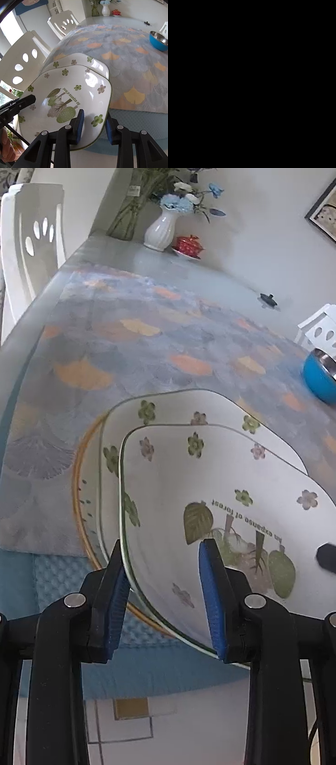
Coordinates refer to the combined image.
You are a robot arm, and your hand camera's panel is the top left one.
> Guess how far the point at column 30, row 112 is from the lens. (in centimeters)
14.1cm
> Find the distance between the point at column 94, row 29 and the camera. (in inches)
15.9in
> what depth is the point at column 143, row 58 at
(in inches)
8.3in
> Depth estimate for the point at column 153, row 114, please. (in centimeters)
12.3cm
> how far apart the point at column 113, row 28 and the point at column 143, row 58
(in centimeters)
29.6cm
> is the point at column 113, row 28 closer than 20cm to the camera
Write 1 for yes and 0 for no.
0
